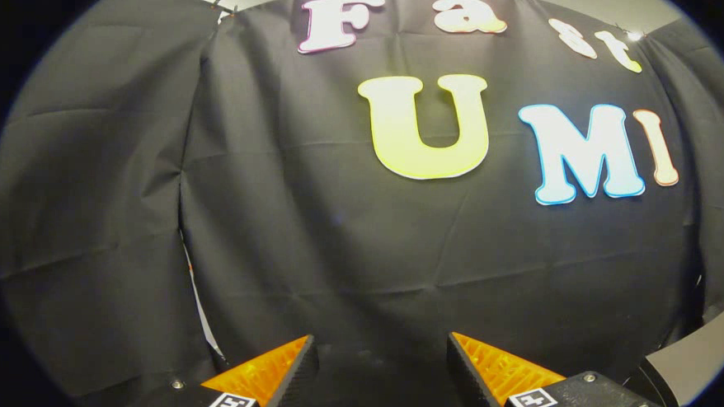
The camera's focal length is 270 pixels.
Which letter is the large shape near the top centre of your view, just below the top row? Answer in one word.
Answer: U
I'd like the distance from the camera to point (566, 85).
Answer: ~20.9 in
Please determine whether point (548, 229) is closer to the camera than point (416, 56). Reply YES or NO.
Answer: YES
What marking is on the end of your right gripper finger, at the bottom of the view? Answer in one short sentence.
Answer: It has a black-and-white square marker on it.
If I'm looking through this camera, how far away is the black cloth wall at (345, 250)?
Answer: ~23.0 in
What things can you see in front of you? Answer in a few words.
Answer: Black cloth, colourful letters, orange gripper fingers
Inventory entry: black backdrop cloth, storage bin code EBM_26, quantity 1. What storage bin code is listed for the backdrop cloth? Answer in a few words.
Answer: EBM_26
